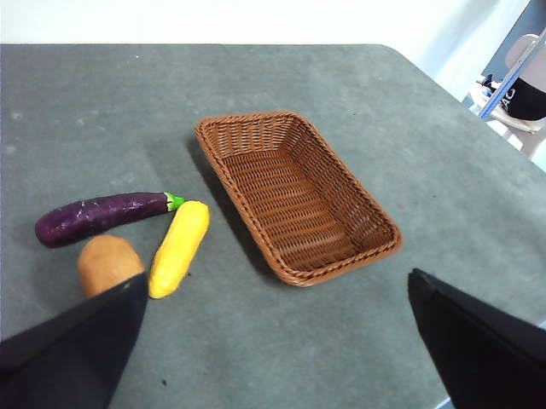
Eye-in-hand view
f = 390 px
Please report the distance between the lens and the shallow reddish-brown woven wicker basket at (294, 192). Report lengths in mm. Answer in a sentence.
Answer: I'd say 588 millimeters.
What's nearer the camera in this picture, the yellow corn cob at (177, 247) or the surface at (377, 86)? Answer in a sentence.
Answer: The nearer one is the yellow corn cob at (177, 247).
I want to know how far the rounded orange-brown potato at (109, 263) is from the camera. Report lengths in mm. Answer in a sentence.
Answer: That's 371 millimeters.
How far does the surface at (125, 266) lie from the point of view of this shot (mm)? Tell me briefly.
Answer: Close to 376 millimeters.
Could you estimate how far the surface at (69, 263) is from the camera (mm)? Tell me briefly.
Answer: About 423 millimeters.
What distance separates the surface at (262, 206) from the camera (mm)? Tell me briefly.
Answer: 548 millimeters or so.
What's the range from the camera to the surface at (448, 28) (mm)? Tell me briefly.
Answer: Somewhere near 1218 millimeters.
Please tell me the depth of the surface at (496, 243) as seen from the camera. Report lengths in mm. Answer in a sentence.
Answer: I'd estimate 646 millimeters.
